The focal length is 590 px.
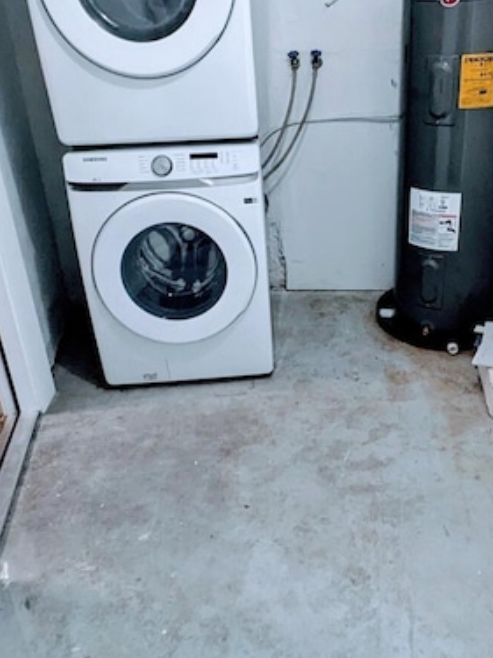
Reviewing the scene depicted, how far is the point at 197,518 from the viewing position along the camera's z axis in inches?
68.3

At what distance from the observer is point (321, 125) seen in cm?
240

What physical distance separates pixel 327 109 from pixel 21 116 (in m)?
1.18

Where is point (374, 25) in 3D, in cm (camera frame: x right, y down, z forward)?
(51, -120, 220)

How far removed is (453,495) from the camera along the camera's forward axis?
170cm

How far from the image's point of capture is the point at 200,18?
161 centimetres

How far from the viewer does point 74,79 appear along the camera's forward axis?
5.67 ft

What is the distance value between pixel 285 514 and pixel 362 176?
1470 mm

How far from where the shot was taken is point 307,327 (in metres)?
2.54

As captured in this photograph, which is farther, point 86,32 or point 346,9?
point 346,9

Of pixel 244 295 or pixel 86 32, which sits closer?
pixel 86 32

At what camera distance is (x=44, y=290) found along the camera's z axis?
2.40m

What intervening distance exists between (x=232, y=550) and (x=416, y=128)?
148 centimetres

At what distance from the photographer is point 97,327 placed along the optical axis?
2.12 meters

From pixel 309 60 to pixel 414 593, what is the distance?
191 centimetres

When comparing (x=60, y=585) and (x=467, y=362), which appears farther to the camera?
(x=467, y=362)

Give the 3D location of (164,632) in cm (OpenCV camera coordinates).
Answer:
(-18, 69, 147)

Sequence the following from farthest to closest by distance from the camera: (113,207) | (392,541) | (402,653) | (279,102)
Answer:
(279,102), (113,207), (392,541), (402,653)

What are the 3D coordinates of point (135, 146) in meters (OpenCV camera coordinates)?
(-0.33, -0.58, 1.84)

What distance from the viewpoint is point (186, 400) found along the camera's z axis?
219cm

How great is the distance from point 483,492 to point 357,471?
369 millimetres

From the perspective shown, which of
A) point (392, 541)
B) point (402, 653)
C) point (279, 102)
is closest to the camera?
point (402, 653)

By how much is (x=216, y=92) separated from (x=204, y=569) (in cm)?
132
